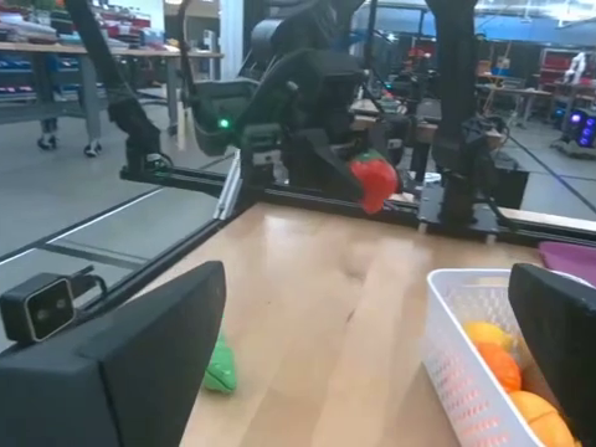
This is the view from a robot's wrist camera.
- The spot at (82, 211) closer than the spot at (49, 133)? Answer yes or no.
- Yes
- Next: the spot at (83, 104) or the spot at (227, 119), which is closer to the camera?
- The spot at (227, 119)
- The spot at (158, 365) vs the spot at (515, 181): is the first one farther from the camera? Answer yes or no.
- No
- depth of the spot at (514, 145)
- 4.17 m
- I'd like to know the distance between the spot at (514, 145) and the spot at (515, 181).
- 2.39 m
- Give me the direct distance from the spot at (82, 211) to the spot at (49, 133).
- 1.65 m
- Give the 3D distance separating the spot at (227, 119) and the spot at (83, 104).
- 3.80 m
